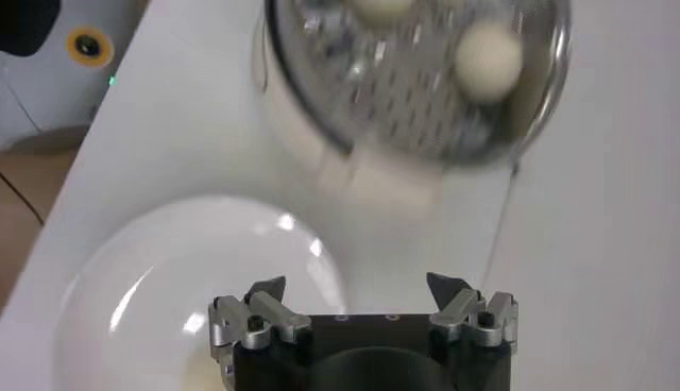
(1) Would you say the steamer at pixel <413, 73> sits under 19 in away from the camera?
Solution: yes
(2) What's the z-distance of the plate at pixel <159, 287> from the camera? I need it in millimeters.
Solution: The depth is 389 mm.
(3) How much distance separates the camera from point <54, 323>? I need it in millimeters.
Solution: Point <54, 323> sits about 355 mm away.
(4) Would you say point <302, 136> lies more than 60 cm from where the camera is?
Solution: no
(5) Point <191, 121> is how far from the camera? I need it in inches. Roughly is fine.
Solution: It's about 16 in away.
